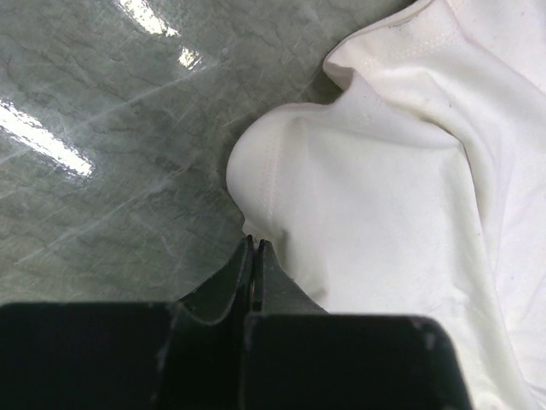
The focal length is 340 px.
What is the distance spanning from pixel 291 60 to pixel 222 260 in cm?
10.1

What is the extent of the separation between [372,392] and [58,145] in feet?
0.459

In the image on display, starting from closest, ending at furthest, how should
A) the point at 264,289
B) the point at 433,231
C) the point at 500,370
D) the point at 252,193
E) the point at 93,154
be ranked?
the point at 264,289
the point at 93,154
the point at 252,193
the point at 433,231
the point at 500,370

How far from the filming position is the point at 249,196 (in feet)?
0.514

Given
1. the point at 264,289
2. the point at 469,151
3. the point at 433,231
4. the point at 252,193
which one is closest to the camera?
the point at 264,289

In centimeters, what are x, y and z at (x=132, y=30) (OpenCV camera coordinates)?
(-5.1, -6.5, 12.2)

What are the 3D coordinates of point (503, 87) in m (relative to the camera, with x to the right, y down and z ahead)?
(0.122, -0.063, 0.174)

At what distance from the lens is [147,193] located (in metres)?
0.145

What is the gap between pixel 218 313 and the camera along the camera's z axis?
7.1cm

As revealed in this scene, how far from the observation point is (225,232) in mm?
165

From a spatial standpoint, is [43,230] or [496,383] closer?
[43,230]

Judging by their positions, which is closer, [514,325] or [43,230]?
[43,230]

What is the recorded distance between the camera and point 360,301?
211mm

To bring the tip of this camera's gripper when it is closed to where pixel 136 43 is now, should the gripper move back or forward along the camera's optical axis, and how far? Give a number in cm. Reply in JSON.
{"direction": "back", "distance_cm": 2.5}

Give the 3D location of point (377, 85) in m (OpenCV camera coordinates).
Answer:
(0.050, -0.057, 0.157)

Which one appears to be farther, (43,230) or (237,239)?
(237,239)

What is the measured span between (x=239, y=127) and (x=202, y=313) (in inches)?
3.81

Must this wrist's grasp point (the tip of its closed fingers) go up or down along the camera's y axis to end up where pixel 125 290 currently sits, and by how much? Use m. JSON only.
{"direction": "down", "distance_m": 0.022}

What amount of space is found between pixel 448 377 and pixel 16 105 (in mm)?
149

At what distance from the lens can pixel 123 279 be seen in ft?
0.513

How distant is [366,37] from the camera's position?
0.146 metres

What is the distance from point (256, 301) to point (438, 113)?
138 mm

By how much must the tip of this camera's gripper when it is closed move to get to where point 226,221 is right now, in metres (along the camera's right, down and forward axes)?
(-0.016, -0.011, 0.014)

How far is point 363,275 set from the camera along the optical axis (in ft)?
0.668

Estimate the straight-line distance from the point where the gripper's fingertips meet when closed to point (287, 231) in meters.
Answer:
0.024

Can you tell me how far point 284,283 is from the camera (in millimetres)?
95

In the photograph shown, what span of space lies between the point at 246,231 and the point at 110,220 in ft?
0.205
